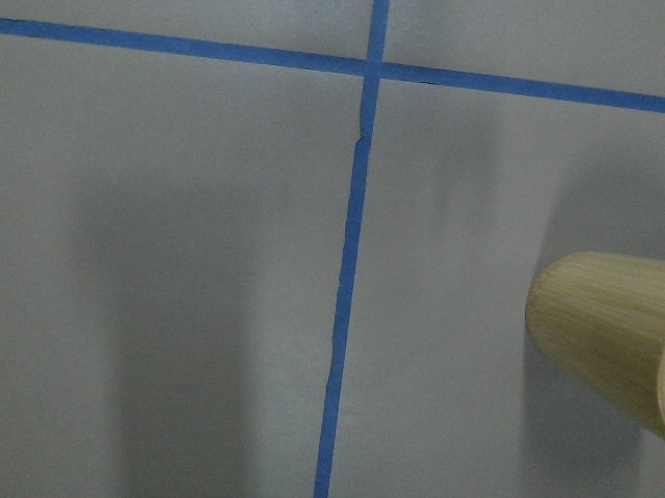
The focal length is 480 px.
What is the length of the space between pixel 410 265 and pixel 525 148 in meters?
0.105

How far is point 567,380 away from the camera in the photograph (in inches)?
12.83

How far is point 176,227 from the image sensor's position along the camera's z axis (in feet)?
1.014

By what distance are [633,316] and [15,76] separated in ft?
1.242

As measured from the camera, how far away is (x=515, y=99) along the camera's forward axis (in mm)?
307

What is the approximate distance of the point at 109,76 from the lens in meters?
0.299

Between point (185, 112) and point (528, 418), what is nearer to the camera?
point (185, 112)

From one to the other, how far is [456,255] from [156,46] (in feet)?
0.761

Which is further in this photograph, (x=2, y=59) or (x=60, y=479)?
(x=60, y=479)

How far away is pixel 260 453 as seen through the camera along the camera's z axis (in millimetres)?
325

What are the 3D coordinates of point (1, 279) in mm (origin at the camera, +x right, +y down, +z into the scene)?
(-215, 21, 309)

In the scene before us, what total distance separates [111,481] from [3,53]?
28.6 cm

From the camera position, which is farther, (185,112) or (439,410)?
(439,410)

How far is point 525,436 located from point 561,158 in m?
0.189

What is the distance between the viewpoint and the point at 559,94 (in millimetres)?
307

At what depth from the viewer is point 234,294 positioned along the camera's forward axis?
0.314 metres

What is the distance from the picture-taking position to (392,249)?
314 mm

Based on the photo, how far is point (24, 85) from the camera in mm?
298

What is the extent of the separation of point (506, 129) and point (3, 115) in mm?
318

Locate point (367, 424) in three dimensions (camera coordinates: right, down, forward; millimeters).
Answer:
(23, 120, 325)

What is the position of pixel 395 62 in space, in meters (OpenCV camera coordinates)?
(0.039, -0.117, 0.303)
